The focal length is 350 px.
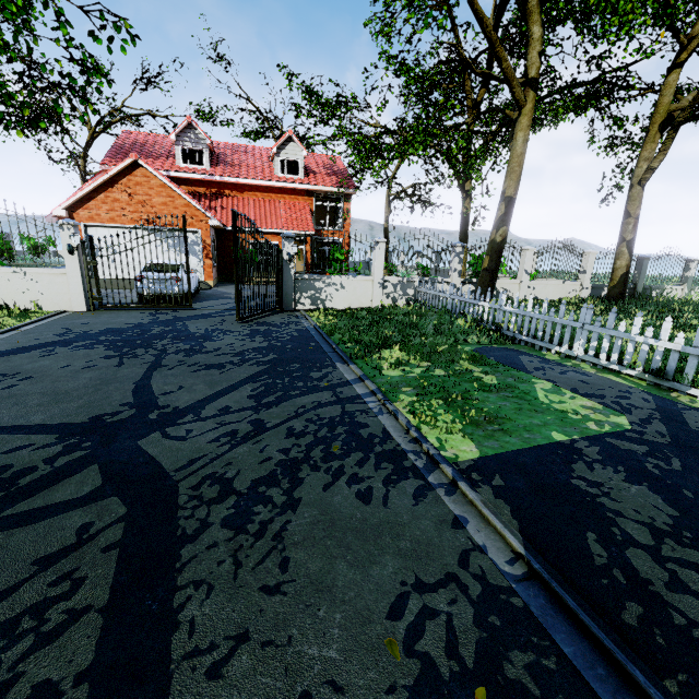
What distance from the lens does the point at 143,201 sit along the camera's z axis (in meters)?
16.7

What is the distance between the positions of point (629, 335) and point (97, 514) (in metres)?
7.67

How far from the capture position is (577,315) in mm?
10828

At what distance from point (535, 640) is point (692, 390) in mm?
5301

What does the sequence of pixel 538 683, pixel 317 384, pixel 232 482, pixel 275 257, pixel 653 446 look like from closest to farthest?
pixel 538 683 < pixel 232 482 < pixel 653 446 < pixel 317 384 < pixel 275 257

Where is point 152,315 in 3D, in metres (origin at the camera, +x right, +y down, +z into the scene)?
(-5.87, -1.02, 10.41)

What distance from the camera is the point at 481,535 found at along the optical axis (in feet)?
8.68

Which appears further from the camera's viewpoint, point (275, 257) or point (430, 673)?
point (275, 257)

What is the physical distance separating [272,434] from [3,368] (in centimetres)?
498

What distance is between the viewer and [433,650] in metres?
1.84

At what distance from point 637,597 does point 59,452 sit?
479 centimetres

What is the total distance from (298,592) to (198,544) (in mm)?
813

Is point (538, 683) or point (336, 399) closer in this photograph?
point (538, 683)

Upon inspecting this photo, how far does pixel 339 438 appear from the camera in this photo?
391 cm

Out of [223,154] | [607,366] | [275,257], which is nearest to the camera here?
[607,366]

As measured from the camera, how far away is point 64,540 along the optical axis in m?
2.41

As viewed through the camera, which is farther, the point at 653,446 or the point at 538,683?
the point at 653,446

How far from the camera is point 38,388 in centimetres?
489

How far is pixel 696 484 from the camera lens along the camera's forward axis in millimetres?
3178

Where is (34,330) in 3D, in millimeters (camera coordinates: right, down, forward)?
(-7318, -444, 8117)

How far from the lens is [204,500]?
285 centimetres

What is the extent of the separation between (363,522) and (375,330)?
6683mm

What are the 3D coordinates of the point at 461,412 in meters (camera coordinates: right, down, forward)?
(1.48, 0.83, 4.63)
